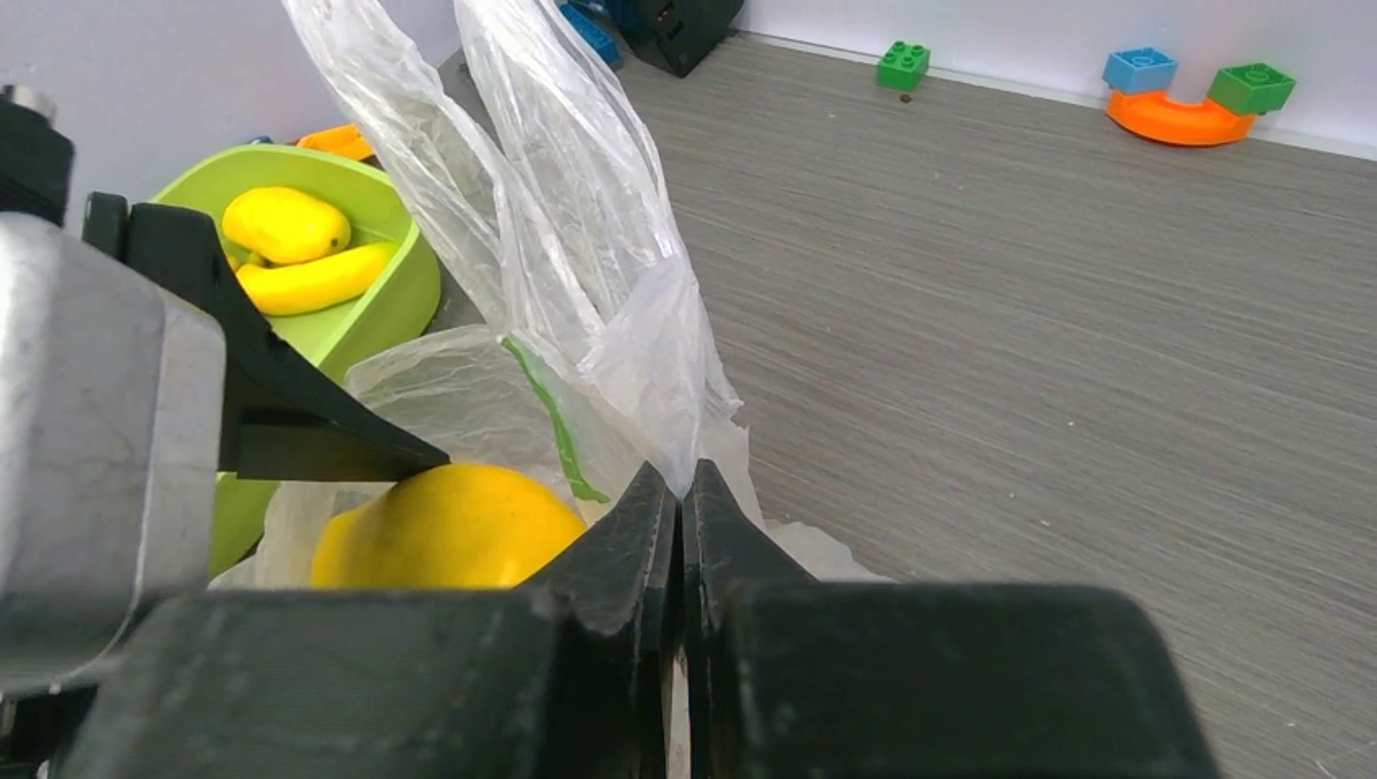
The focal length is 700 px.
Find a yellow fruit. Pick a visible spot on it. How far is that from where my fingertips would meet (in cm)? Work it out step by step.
Where the fingertips would meet: pixel (677, 471), depth ≈ 14.9 cm
Yellow fruit: pixel (280, 223), depth ≈ 56.3 cm
Forward = object depth - fingertip depth = 56.3 - 14.9 = 41.4 cm
Right of the fingertips ≈ -33.0 cm
Down from the fingertips ≈ -15.3 cm
Total distance = √(forward² + right² + down²) = √(41.4² + (-33.0)² + (-15.3)²) = 55.1 cm
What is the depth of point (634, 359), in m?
0.144
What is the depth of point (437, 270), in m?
0.528
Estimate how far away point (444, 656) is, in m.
0.032
